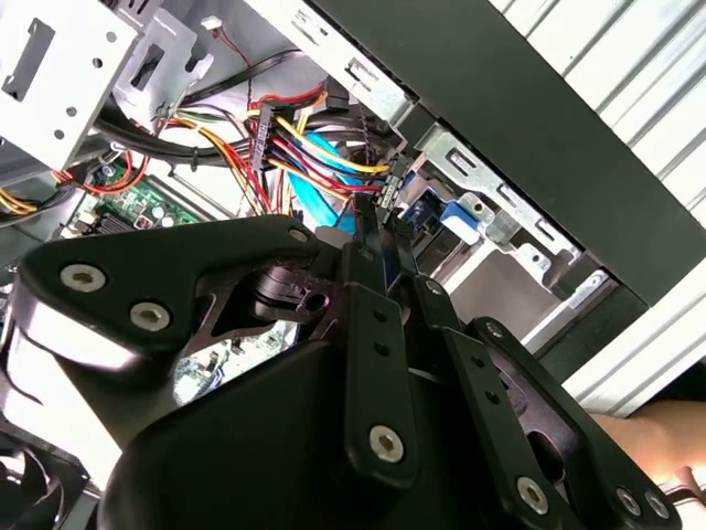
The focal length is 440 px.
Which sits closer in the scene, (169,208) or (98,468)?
(98,468)

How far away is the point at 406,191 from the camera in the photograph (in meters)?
0.20

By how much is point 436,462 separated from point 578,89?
1.078ft

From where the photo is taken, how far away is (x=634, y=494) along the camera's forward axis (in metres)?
0.09

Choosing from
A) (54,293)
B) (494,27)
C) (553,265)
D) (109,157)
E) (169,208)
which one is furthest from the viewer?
(169,208)

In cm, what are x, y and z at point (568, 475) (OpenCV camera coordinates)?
(4.6, 4.5, 9.2)

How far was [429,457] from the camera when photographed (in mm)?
75

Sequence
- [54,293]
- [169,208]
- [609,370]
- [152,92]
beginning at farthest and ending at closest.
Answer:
[609,370], [169,208], [152,92], [54,293]

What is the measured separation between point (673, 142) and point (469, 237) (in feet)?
0.87

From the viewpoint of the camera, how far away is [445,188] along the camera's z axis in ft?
0.60

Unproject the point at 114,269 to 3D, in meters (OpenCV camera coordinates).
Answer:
(-0.041, 0.001, 0.075)

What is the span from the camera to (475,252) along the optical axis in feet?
0.63

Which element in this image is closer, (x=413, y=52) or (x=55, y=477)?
(x=413, y=52)

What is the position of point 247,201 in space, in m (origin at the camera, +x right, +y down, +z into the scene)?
(-0.073, -0.043, 0.307)

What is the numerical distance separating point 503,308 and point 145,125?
23.3 centimetres

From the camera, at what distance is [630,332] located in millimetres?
395

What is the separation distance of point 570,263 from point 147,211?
281 millimetres

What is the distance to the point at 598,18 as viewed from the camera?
29.8 centimetres

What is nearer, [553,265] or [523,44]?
[523,44]

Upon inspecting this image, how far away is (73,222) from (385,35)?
0.924 feet

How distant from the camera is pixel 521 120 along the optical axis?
0.497 ft

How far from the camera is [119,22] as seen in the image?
0.14 metres

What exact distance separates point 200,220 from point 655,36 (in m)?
0.35
